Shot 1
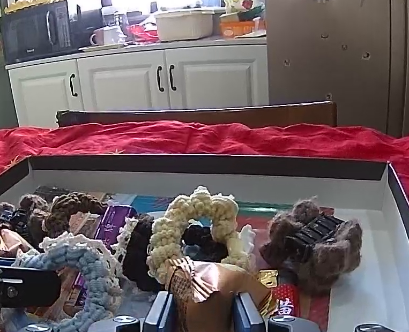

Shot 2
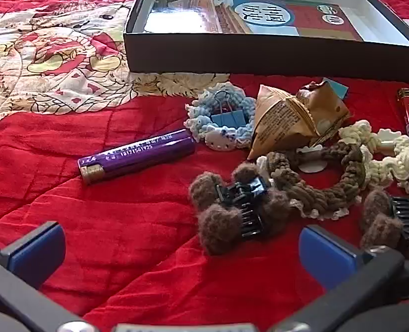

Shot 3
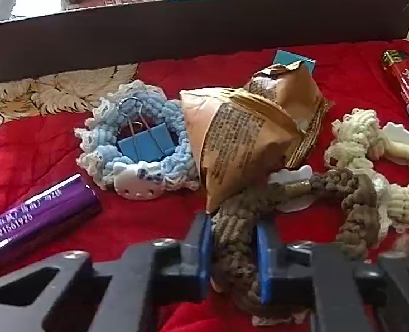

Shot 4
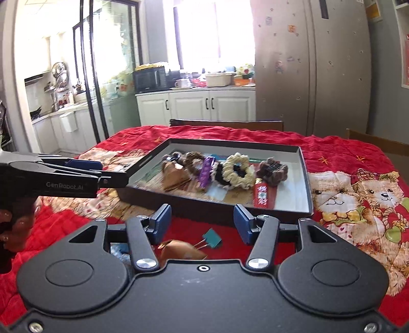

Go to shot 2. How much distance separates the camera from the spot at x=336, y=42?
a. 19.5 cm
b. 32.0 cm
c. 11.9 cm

b. 32.0 cm

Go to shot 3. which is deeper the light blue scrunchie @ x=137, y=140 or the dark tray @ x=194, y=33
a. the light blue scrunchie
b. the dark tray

b. the dark tray

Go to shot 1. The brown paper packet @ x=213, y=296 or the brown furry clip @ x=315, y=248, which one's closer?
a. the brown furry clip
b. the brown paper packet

b. the brown paper packet

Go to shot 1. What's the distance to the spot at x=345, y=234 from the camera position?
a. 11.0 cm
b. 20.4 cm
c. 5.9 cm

b. 20.4 cm

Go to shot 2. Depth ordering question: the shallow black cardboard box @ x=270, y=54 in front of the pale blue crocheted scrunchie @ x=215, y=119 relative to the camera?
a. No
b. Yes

a. No

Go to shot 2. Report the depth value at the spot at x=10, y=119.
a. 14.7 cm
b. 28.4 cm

b. 28.4 cm

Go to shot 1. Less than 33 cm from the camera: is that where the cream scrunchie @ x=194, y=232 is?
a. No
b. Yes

b. Yes

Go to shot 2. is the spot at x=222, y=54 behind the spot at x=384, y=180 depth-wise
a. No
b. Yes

b. Yes

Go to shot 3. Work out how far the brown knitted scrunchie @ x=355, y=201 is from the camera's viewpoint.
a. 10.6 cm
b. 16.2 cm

b. 16.2 cm

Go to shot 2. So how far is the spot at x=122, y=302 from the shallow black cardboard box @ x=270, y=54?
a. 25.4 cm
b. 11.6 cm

a. 25.4 cm

